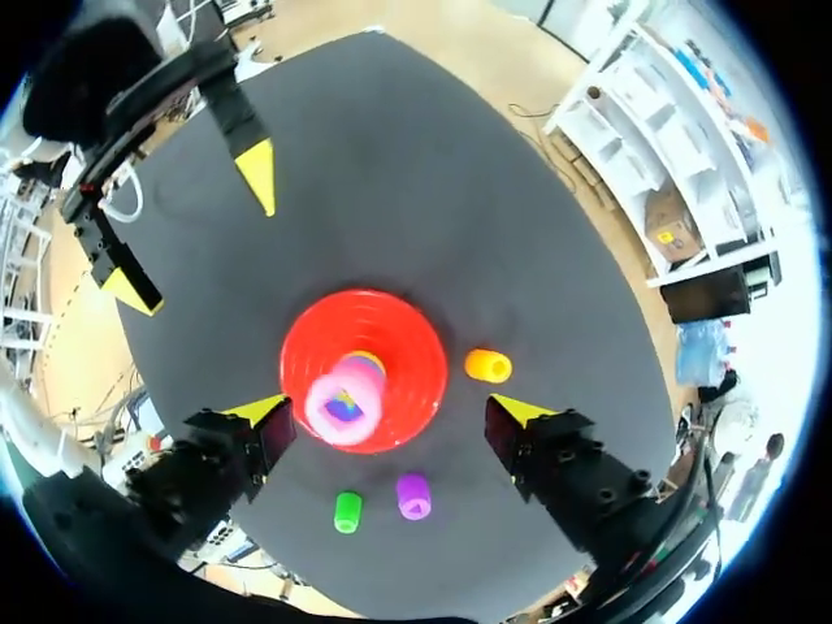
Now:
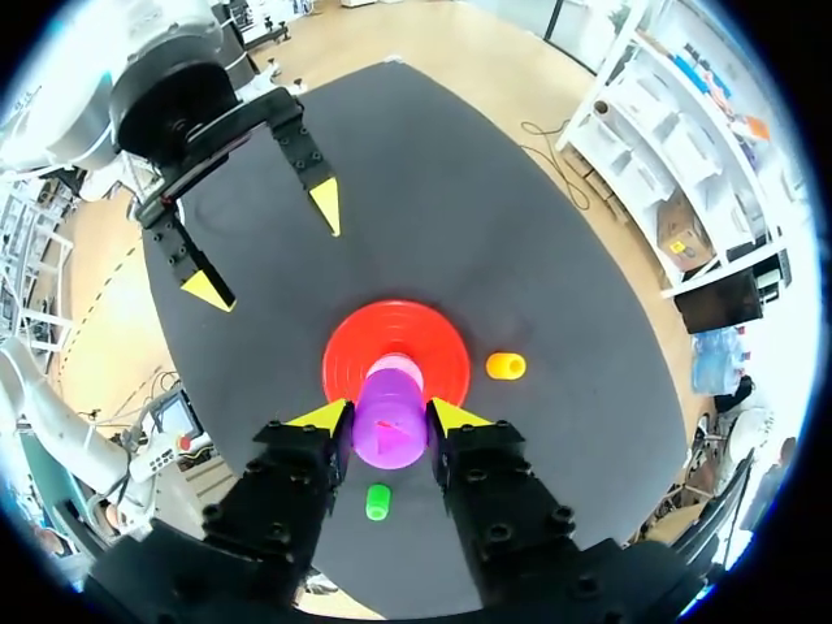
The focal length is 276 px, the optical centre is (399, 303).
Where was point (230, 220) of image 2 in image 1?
[188, 203]
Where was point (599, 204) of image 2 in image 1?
[586, 190]
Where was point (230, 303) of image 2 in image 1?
[155, 304]
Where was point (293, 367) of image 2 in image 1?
[250, 365]
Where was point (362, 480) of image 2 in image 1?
[329, 485]
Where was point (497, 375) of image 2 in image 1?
[478, 375]
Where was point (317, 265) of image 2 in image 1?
[275, 250]
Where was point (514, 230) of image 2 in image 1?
[499, 211]
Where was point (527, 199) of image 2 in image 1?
[514, 177]
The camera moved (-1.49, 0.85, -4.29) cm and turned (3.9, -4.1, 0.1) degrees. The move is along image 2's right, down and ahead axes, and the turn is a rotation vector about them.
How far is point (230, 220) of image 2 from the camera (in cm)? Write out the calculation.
Same point in image 1: (188, 203)
Lens distortion: too large to triangulate
Estimated depth: about 36.1 cm
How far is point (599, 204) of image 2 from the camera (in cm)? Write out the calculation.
Same point in image 1: (586, 190)
Lens distortion: too large to triangulate
Estimated depth: about 111.9 cm
